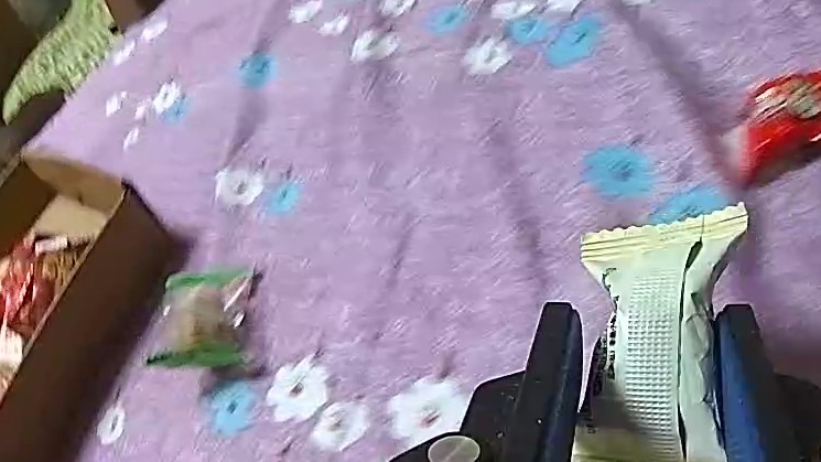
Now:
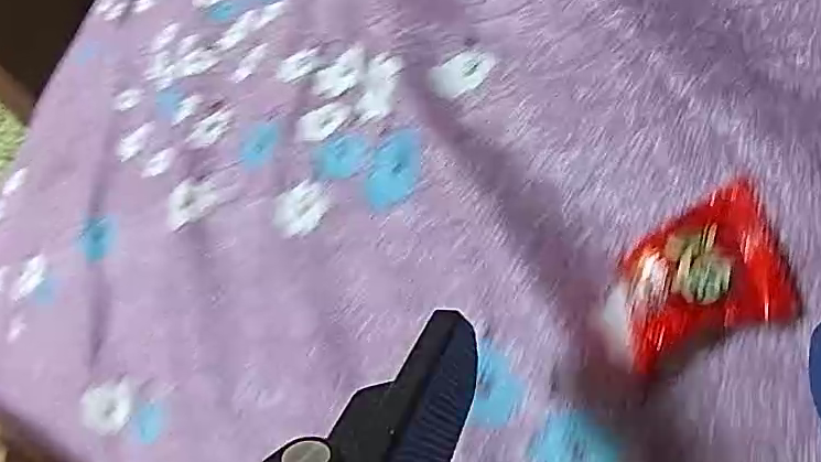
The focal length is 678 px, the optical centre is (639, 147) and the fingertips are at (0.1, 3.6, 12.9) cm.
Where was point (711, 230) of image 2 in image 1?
[816, 83]
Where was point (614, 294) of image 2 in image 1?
[736, 127]
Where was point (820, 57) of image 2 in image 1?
out of view
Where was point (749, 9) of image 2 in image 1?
out of view
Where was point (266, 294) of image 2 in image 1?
[438, 112]
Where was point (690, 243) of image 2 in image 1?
[801, 86]
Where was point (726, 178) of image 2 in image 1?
out of view
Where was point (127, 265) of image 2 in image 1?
[285, 91]
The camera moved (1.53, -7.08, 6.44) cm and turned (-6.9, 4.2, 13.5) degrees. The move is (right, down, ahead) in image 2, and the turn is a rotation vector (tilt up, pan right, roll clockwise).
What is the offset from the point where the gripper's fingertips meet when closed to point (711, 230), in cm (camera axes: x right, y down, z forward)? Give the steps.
In image 1: (816, 83)
Lens distortion: small
Corrected for the turn = (816, 83) rotated by (6.9, -4.2, -13.5) degrees = (738, -33)
Parallax in y = -33 - 230 = -263 px
Pixels from centre = -33 - 147 = -180 px
Depth = (focal length * move down - pixels from centre * move ahead) / parallax = (678 * (-7.08) - (-180) * 6.44) / (-263) = (-4800.24 - (-1159.2)) / (-263) = -3641.04 / (-263) = 13.8 cm
Right of the camera = (x - centre x) * depth / focal length = (711 - 639) * 13.8 / 678 = 1.5 cm
Down from the camera = (y - centre y) * depth / focal length = (230 - 147) * 13.8 / 678 = 1.7 cm
Offset = (right, down, depth) - fingertips = (1.5, 1.7, 13.8) - (0.1, 3.6, 12.9) = (1.4, -1.9, 0.9) cm
Between the fingers? maybe
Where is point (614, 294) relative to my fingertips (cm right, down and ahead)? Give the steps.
In image 1: (736, 127)
Lens distortion: small
Corrected for the turn = (736, 127) rotated by (6.9, -4.2, -13.5) degrees = (670, 29)
Parallax in y = 29 - 294 = -265 px
Pixels from centre = 29 - 147 = -118 px
Depth = (focal length * move down - pixels from centre * move ahead) / parallax = (678 * (-7.08) - (-118) * 6.44) / (-265) = (-4800.24 - (-759.92)) / (-265) = -4040.32 / (-265) = 15.2 cm
Right of the camera = (x - centre x) * depth / focal length = (614 - 639) * 15.2 / 678 = -0.6 cm
Down from the camera = (y - centre y) * depth / focal length = (294 - 147) * 15.2 / 678 = 3.3 cm
Offset = (right, down, depth) - fingertips = (-0.6, 3.3, 15.2) - (0.1, 3.6, 12.9) = (-0.7, -0.3, 2.3) cm
Between the fingers? no
